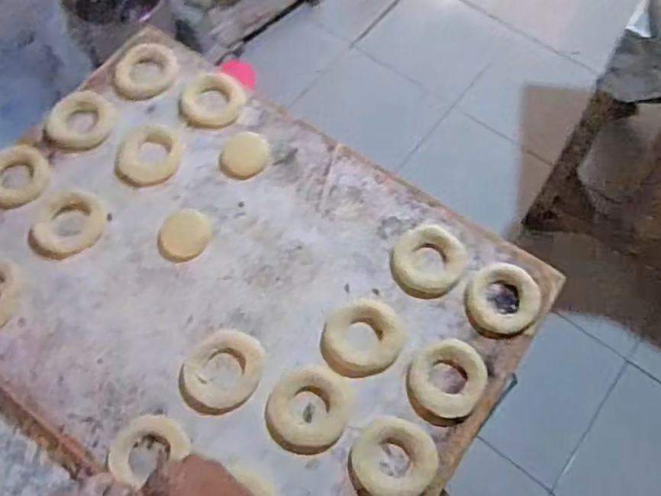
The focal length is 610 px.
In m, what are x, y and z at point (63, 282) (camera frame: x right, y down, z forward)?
(-0.279, 0.036, 0.634)

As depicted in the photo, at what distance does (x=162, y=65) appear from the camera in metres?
0.742

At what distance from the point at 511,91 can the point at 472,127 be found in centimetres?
21.0

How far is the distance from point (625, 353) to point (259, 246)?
1.184m

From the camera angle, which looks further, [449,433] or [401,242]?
[401,242]

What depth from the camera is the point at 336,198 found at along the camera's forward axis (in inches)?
26.26

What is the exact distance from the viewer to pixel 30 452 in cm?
58.8

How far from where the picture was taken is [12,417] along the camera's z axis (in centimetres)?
59.8

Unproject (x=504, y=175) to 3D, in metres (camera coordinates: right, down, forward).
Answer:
(0.505, -0.211, 1.757)

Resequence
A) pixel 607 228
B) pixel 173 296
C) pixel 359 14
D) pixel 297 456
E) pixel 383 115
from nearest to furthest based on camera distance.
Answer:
pixel 297 456 → pixel 173 296 → pixel 607 228 → pixel 383 115 → pixel 359 14

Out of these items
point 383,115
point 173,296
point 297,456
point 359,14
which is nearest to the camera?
point 297,456

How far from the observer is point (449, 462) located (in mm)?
554

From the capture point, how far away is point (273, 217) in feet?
2.174

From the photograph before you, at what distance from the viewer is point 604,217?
1.508m

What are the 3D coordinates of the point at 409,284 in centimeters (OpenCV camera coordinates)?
(8.1, 3.7, 62.0)

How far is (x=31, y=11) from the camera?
5.626 feet

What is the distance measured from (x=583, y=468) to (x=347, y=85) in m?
1.256

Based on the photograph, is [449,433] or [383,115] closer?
[449,433]

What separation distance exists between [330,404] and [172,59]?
1.501 feet

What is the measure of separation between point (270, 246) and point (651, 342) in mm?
1191

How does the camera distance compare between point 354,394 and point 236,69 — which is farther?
point 236,69

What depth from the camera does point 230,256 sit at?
64.3 cm

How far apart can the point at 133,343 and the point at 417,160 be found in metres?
1.314
